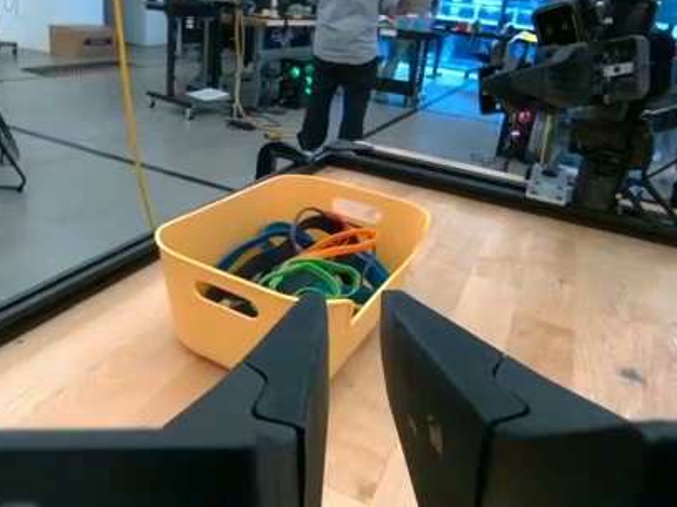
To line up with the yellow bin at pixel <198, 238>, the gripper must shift left.
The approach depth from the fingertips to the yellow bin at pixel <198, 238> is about 27.0 cm.
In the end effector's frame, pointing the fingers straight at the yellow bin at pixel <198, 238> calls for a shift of 8.6 cm to the left and 9.7 cm down.
